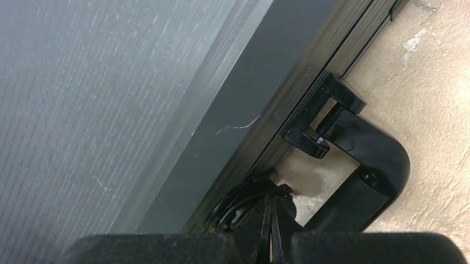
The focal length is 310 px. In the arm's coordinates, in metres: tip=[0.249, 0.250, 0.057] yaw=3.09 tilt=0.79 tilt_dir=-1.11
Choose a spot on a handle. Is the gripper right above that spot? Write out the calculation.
Handle: at (374, 165)
Where the gripper would land: (305, 180)
Offset right in the image ≈ 0.043 m
Offset up in the image ≈ 0.017 m
Image right, in the arm's axes = (cos(yaw), sin(yaw)) = (cos(3.09), sin(3.09)) = (-0.999, 0.052)
Image up, in the arm's axes = (-sin(yaw), cos(yaw)) = (-0.052, -0.999)
Move = offset right × image right + offset up × image up = 0.043 × (-0.999, 0.052) + 0.017 × (-0.052, -0.999) = (-0.044, -0.015) m
Target = tip + move = (0.249, 0.250) + (-0.044, -0.015) = (0.205, 0.235) m
Length of the move = √((-0.044)² + (-0.015)²) = 0.046 m
Lined up (within 0.02 m)? 0.046 ≥ 0.02, so no
